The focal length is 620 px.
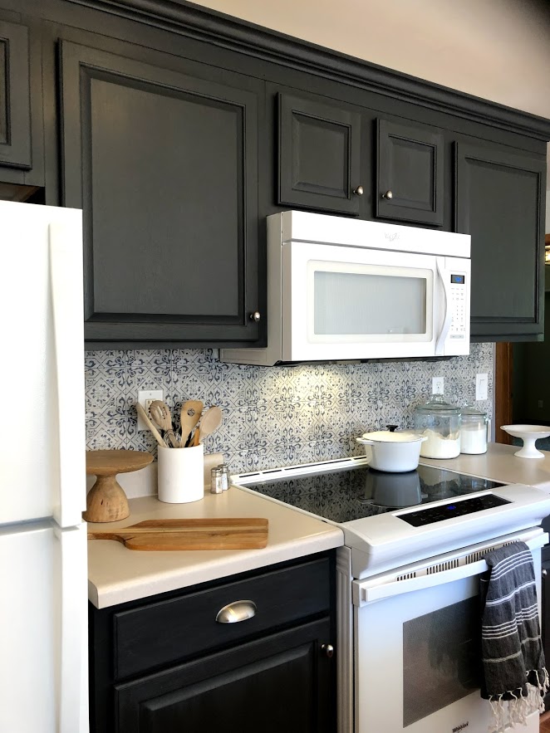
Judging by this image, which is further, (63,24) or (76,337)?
(63,24)

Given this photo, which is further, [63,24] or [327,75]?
[327,75]

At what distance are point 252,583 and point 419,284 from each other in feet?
3.72

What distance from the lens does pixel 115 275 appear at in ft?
4.99

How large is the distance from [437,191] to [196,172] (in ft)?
3.11

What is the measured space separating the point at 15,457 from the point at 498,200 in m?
2.05

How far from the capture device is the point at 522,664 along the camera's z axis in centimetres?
180

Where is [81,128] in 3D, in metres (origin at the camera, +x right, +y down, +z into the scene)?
(-0.46, -0.56, 1.46)

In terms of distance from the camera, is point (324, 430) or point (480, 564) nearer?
point (480, 564)

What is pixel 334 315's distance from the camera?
1854 mm

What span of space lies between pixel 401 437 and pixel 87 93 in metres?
1.53

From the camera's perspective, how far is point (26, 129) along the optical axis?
1.38m

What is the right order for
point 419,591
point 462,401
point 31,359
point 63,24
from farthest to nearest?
point 462,401 → point 419,591 → point 63,24 → point 31,359

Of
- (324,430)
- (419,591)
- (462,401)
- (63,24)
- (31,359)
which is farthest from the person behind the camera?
(462,401)

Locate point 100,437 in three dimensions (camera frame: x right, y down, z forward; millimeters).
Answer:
(-519, 212, 1828)

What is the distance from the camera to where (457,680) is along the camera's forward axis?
1825 millimetres

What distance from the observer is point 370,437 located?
88.7 inches

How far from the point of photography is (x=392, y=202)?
2.04 m

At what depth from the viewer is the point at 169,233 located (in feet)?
5.28

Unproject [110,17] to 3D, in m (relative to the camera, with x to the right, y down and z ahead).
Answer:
(-0.40, -0.85, 1.50)

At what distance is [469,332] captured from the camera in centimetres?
228

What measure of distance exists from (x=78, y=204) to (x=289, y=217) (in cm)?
57

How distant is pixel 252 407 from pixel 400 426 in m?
0.75
